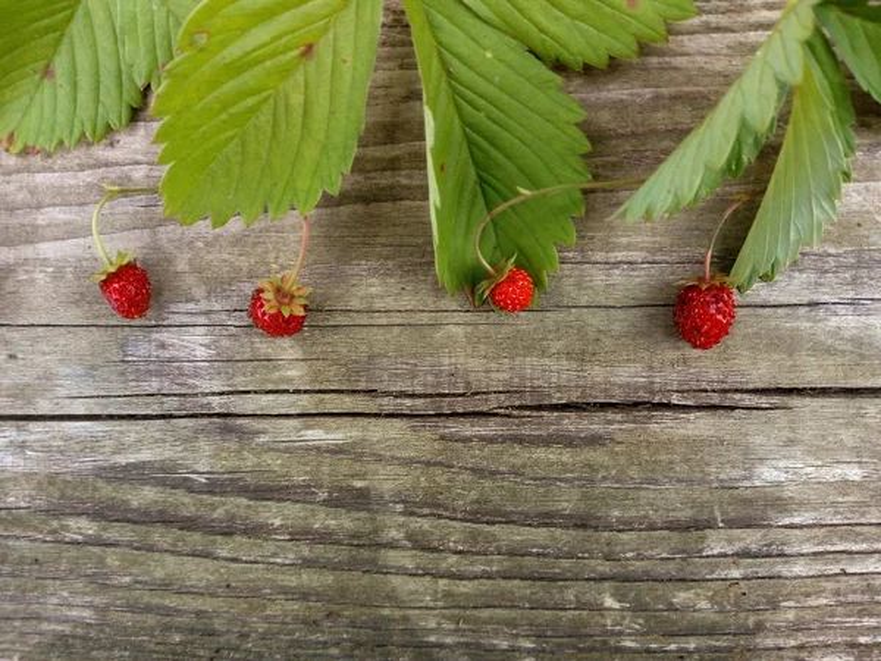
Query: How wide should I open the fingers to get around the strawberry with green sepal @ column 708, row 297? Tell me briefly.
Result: Something like 12mm.
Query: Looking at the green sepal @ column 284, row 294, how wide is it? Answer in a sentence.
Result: I'd put it at 11mm.
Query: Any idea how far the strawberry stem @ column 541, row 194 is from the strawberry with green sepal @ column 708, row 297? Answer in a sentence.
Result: My estimate is 42mm.
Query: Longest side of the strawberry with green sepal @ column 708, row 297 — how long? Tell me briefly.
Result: About 34mm, I think.
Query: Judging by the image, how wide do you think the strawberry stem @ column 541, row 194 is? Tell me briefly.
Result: Probably around 1mm.
